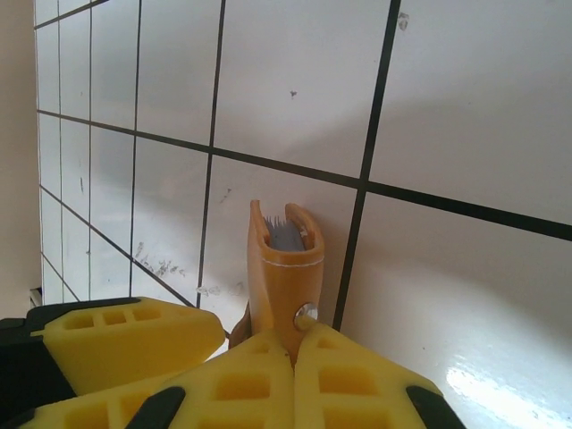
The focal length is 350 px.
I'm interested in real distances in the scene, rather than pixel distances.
* **the spot at pixel (399,235) to the spot at pixel (307,215) straight line:** 39 millimeters
* **the spot at pixel (359,82) to the spot at pixel (486,55) straight line:** 42 millimeters
* **the spot at pixel (39,94) to the spot at pixel (23,71) straight line:** 53 millimeters
* **the spot at pixel (48,274) camera distance:** 494 millimeters
* **distance camera to the spot at pixel (307,215):** 146 millimeters
* **the spot at pixel (23,71) distance to camera:** 469 millimeters
